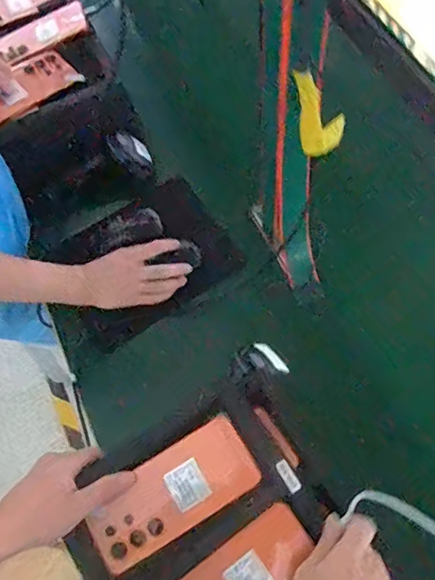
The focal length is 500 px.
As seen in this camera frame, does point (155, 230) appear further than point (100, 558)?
Yes

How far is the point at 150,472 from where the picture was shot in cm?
49.7

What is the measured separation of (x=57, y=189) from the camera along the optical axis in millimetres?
796

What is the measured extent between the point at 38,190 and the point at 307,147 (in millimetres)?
498

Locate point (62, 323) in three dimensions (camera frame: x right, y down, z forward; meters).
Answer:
(-0.219, 0.049, 0.712)

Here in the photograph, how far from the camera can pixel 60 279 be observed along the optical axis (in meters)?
0.669

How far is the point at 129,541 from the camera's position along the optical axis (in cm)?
47.8

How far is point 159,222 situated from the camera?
775 millimetres

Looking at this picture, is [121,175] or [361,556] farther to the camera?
[121,175]

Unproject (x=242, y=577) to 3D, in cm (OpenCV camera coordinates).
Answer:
(2.4, 27.2, 46.1)

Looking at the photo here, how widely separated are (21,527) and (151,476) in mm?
122

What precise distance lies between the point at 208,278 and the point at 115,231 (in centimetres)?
17.0

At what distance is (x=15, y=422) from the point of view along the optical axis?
141.6 cm

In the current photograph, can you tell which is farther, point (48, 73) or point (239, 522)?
point (48, 73)

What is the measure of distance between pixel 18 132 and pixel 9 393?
901 mm

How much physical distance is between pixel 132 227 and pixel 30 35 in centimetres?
36.4

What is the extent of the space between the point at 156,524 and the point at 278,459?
136 millimetres

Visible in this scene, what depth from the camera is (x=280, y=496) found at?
481mm

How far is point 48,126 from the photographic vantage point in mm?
780

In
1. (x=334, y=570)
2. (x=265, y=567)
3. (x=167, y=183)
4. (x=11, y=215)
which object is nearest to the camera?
(x=334, y=570)

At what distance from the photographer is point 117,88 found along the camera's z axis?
790mm

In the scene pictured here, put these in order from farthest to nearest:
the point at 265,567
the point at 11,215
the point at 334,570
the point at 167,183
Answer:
1. the point at 167,183
2. the point at 11,215
3. the point at 265,567
4. the point at 334,570

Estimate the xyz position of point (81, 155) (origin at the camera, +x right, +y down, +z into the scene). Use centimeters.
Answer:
(-21.4, -21.2, 79.7)
